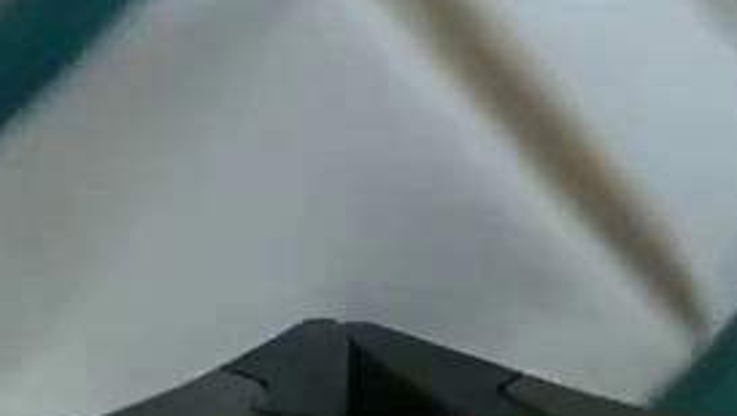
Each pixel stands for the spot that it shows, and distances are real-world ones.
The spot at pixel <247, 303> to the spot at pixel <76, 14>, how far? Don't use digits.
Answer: eighty-seven millimetres
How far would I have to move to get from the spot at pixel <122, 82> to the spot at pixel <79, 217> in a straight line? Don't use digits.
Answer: thirty-six millimetres
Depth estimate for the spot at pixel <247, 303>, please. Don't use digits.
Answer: two hundred six millimetres
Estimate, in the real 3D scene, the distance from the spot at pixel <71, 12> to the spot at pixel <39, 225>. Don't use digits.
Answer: fifty-six millimetres
